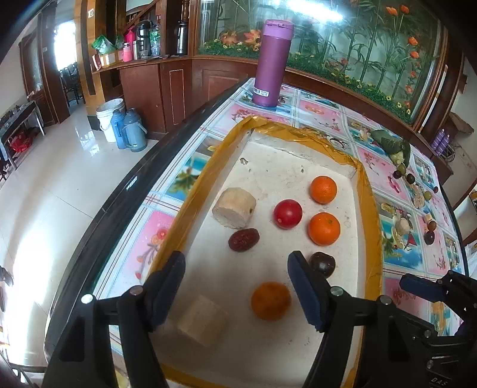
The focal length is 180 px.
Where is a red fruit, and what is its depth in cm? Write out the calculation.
Location: (287, 213)
Edges: (277, 204), (297, 224)
Size in pixels = sqrt((297 - 277)^2 + (224 - 204)^2) = 28 px
Real size ≈ 2.8 cm
Depth = focal length * real size / size in pixels = 180 * 2.8 / 28 = 18.0 cm
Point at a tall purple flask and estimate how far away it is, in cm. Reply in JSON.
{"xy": [275, 59], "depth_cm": 28.8}
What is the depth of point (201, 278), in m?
0.149
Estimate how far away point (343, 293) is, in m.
0.068
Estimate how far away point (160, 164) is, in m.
0.225
